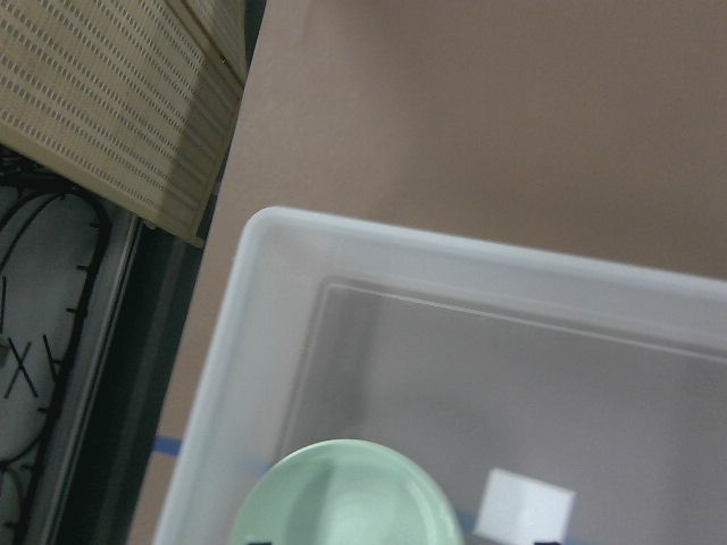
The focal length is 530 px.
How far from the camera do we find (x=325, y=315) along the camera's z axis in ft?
1.080

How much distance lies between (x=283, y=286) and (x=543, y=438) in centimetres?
16.7

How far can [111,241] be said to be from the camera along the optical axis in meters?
1.155

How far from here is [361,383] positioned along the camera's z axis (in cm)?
31.7

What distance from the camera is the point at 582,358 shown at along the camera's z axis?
0.976ft

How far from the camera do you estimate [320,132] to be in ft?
1.166

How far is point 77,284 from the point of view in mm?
1154

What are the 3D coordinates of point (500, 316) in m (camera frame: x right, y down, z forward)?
(0.080, 0.024, 0.310)

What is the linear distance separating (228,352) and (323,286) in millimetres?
104

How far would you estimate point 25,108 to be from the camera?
711 mm

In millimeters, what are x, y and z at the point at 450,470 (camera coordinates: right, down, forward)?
(49, 110, 299)

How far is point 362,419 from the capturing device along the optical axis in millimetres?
313

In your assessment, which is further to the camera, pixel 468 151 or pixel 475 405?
pixel 468 151

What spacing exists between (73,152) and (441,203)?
27.55 inches

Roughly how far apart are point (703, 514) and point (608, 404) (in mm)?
71

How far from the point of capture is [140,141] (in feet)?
3.098

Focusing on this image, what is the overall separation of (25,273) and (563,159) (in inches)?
48.50

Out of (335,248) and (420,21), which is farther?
(420,21)

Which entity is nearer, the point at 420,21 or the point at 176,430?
the point at 176,430

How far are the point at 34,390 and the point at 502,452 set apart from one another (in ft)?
3.757

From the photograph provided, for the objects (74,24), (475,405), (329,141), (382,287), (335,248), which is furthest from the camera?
(74,24)

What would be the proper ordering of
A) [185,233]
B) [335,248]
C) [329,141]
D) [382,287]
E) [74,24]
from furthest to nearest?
[185,233], [74,24], [329,141], [382,287], [335,248]

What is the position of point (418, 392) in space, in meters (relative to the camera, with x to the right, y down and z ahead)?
(0.032, 0.069, 0.310)
